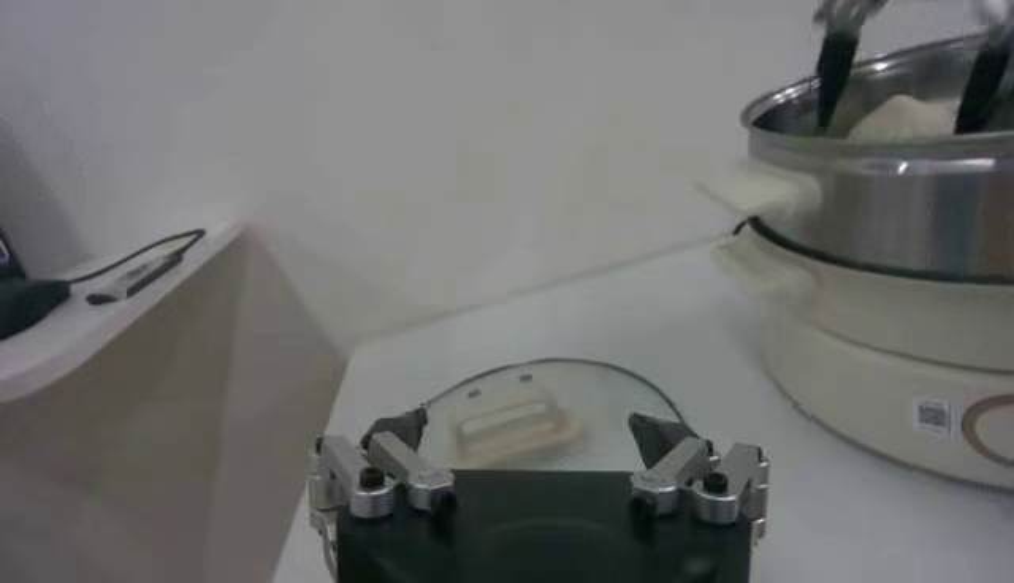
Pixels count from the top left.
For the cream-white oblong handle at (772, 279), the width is 3.2 cm.
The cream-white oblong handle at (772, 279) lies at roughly 34.6 cm from the camera.
